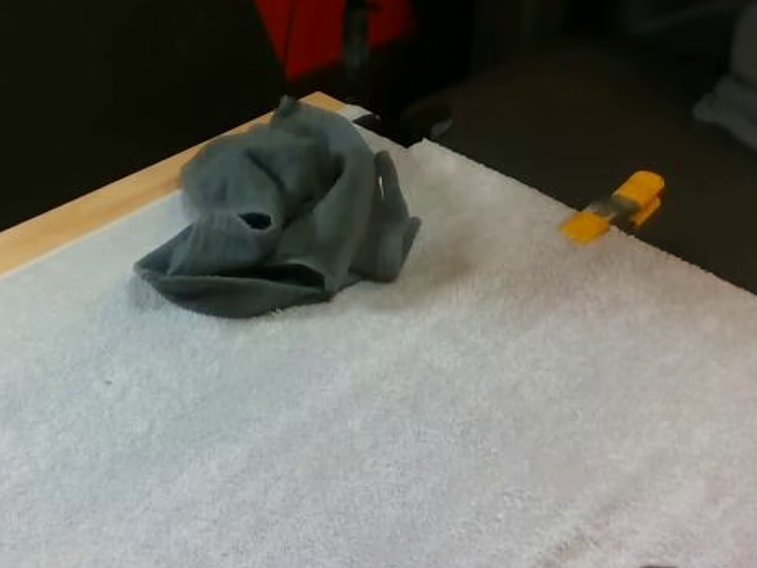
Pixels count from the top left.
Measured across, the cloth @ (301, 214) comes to 169 millimeters.
